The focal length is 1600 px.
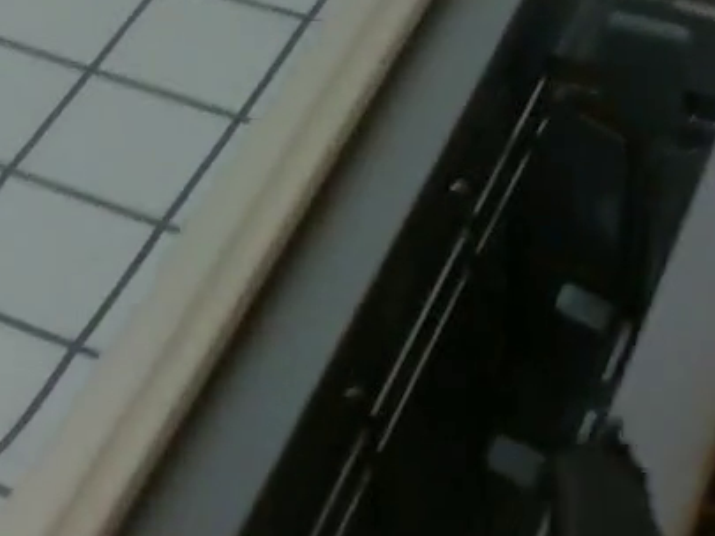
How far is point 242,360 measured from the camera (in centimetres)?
18.9

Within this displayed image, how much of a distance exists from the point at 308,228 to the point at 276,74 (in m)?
0.251

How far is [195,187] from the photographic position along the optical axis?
0.423 metres

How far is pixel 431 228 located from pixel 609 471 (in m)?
0.103

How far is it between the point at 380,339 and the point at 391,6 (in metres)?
0.051

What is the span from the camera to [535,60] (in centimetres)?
22.8

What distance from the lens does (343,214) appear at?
0.203 meters

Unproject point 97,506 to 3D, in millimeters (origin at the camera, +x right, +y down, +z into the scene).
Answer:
(-28, 26, 173)

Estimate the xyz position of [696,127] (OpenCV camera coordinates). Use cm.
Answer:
(4.8, -2.0, 22.8)

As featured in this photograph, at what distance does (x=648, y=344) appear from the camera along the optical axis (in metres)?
0.191

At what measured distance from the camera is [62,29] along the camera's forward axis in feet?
1.535

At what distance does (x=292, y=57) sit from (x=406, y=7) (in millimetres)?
232

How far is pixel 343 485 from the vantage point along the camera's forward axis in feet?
0.634

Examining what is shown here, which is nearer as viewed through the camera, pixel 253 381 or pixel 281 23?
pixel 253 381

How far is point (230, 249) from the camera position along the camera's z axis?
0.641ft

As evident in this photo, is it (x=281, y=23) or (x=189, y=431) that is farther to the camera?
(x=281, y=23)

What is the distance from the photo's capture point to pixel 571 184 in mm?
237

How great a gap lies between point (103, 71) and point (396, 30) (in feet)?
0.821

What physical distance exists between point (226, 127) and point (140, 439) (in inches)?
10.38

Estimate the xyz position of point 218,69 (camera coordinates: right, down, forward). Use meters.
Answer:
(-0.040, -0.057, 0.451)
